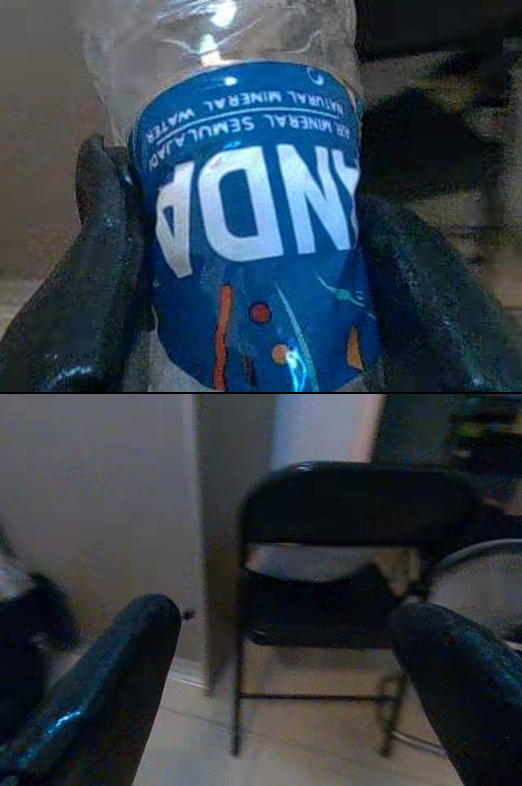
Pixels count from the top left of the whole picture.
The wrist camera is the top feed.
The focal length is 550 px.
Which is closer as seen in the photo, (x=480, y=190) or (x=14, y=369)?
(x=14, y=369)

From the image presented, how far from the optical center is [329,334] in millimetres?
75

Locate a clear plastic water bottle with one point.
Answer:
(219,39)

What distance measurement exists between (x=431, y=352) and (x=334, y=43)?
5.5 cm

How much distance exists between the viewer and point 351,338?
77mm

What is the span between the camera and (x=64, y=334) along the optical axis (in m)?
0.061

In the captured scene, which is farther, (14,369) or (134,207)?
(134,207)

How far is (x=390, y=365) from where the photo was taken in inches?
3.04

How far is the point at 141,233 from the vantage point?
0.078m

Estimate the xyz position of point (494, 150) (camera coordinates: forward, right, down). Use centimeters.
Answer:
(89.1, 35.9, -7.2)

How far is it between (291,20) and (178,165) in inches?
1.33

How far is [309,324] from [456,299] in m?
0.018

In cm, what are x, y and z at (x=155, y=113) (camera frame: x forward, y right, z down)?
(8.2, -1.6, -1.3)

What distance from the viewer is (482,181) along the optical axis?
857 millimetres

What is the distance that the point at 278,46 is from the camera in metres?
0.090

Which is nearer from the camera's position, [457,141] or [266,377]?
[266,377]

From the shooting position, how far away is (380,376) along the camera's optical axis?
79 mm

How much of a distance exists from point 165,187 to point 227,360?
0.025 metres
